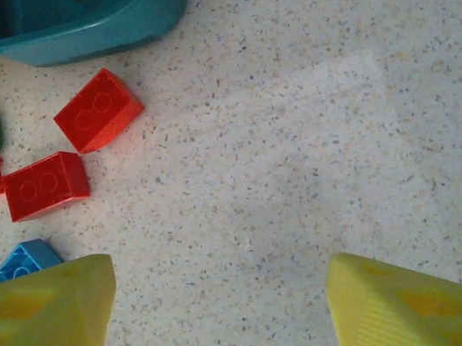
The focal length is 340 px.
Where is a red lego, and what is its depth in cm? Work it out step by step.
Position in the image: (105, 106)
Edge pixels: (71, 141), (125, 86)
Size in pixels = sqrt((125 - 71)**2 + (141 - 86)**2) = 77 px
Physical size ~ 4.9 cm
Depth = focal length * physical size / size in pixels = 340 * 4.9 / 77 = 21.6 cm
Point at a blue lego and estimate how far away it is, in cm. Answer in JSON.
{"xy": [31, 256], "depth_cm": 21.4}
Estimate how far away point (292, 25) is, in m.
0.216
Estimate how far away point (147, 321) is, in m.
0.217
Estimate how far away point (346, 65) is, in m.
0.206
